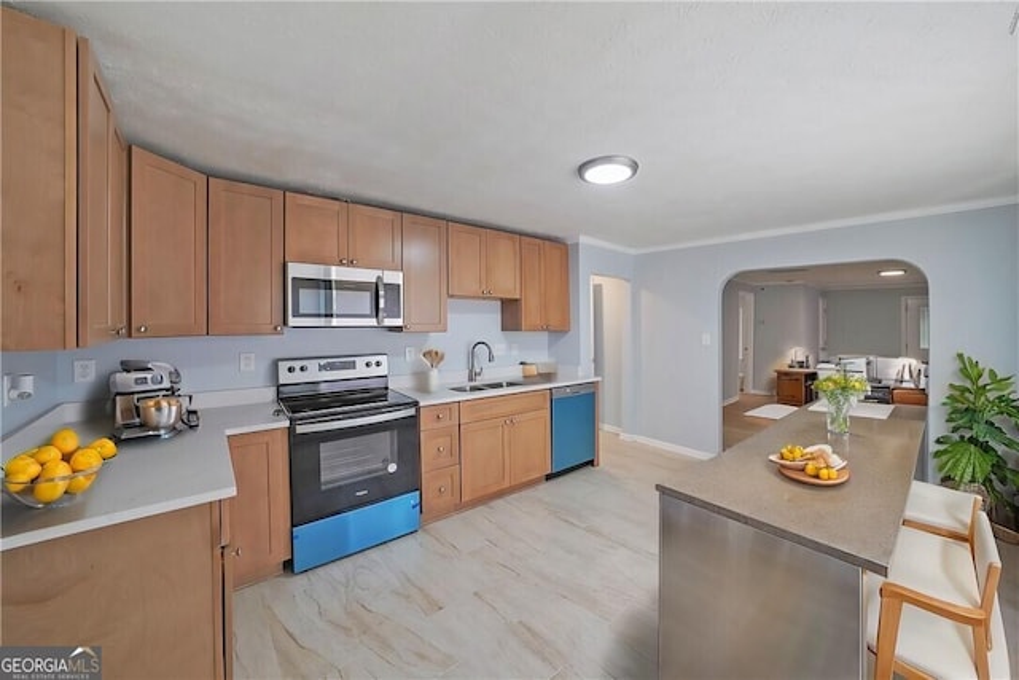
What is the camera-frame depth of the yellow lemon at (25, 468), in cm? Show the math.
Edge pixels: (4, 468), (42, 468)
Real size across the view ≈ 10.1 cm
Size in the image = 42 - 4 = 38 px
Focal length ≈ 410 px
Distance = focal length · real size / size in the image = 410 · 10.1 / 38 = 109.0 cm
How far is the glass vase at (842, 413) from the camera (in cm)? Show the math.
Edge pixels: (841, 393), (841, 435)
Real size across the view ≈ 21.7 cm
Size in the image = 435 - 393 = 42 px
Distance = focal length · real size / size in the image = 410 · 21.7 / 42 = 211.8 cm
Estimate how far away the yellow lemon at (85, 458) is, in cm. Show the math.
Edge pixels: (68, 460), (103, 460)
Real size across the view ≈ 10.0 cm
Size in the image = 103 - 68 = 35 px
Distance = focal length · real size / size in the image = 410 · 10.0 / 35 = 117.1 cm
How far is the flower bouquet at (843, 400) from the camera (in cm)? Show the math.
Edge pixels: (841, 368), (841, 435)
Real size across the view ≈ 33.7 cm
Size in the image = 435 - 368 = 67 px
Distance = focal length · real size / size in the image = 410 · 33.7 / 67 = 206.2 cm
